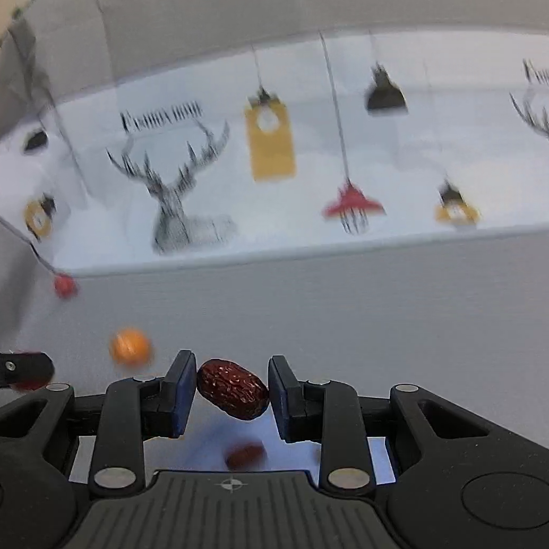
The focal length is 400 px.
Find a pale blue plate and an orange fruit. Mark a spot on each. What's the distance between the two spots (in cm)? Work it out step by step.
Pale blue plate: pixel (207, 445), depth ≈ 29.6 cm
Orange fruit: pixel (129, 347), depth ≈ 38.6 cm
Gap across the image ≈ 10.5 cm
Depth gap = 38.6 - 29.6 = 9.0 cm
Distance = √(gap across the image² + depth gap²) = √(10.5² + 9.0²) = 13.8 cm
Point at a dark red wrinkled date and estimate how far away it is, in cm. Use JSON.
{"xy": [232, 388], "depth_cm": 14.2}
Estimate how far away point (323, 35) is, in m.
0.47
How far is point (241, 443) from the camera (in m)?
0.30
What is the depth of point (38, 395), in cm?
8.8
